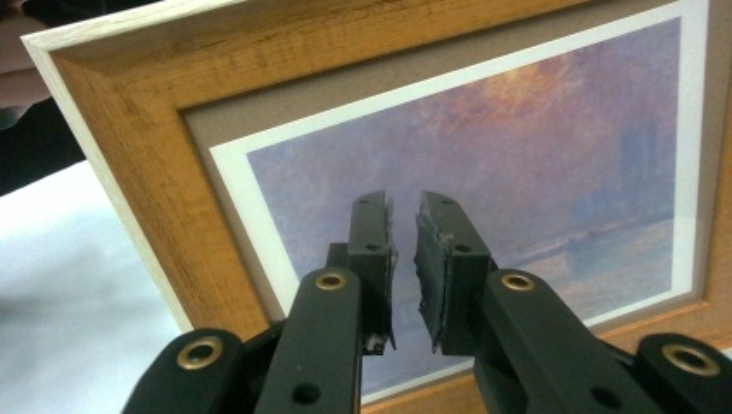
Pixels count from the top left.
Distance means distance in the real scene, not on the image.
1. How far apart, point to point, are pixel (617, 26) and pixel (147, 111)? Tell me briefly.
Straight-line distance, pixel (617, 26) to pixel (147, 111): 6.2 in.
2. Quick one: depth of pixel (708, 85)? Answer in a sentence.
The range from the camera to pixel (708, 85) is 5.6 in.
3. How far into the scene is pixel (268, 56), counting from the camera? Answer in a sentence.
The camera's distance to pixel (268, 56) comes out to 4.3 in.
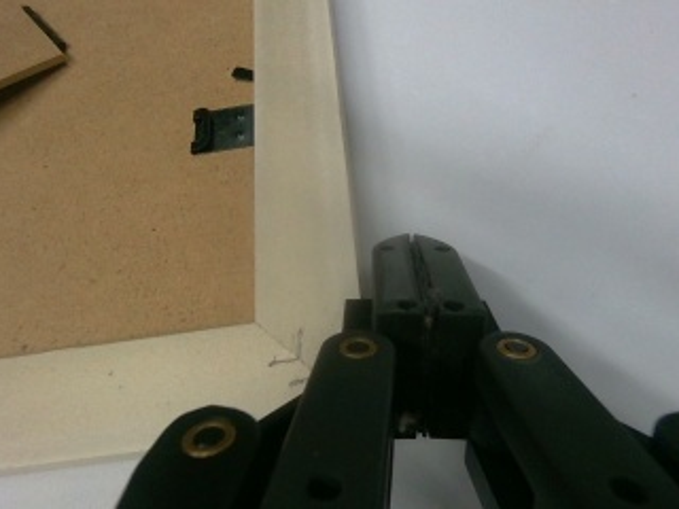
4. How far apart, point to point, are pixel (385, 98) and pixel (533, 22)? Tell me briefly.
Straight-line distance, pixel (385, 98) to pixel (533, 22): 2.2 in.
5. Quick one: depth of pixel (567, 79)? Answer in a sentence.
The range from the camera to pixel (567, 79) is 5.2 in.
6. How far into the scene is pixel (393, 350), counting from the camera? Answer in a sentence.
The camera's distance to pixel (393, 350) comes out to 2.7 in.
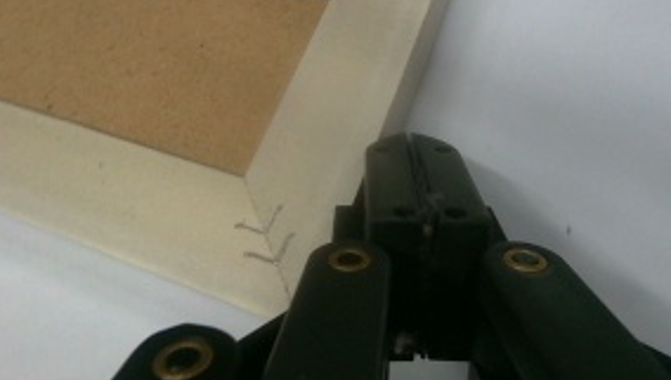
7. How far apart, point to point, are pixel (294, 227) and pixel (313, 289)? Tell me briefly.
Straight-line distance, pixel (294, 227) to pixel (313, 289): 1.4 in.
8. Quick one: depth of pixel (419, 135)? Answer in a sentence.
The range from the camera to pixel (419, 135) is 4.0 in.
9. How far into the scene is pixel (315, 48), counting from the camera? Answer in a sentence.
The camera's distance to pixel (315, 48) comes out to 5.1 in.
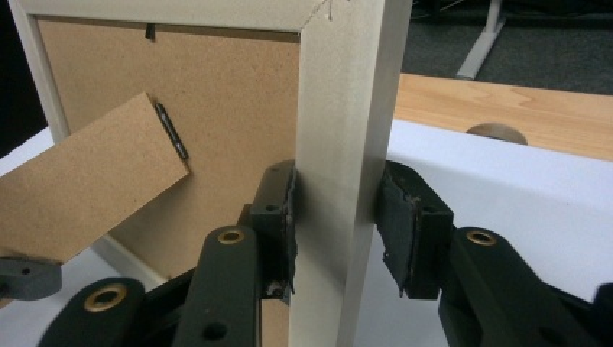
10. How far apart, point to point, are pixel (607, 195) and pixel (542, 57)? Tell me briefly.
Straight-line distance, pixel (607, 195) to pixel (542, 57): 52.8 in.
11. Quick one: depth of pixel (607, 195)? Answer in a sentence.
The range from the camera to pixel (607, 195) is 7.9 in.
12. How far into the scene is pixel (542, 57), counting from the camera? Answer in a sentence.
The camera's distance to pixel (542, 57) comes out to 48.1 in.
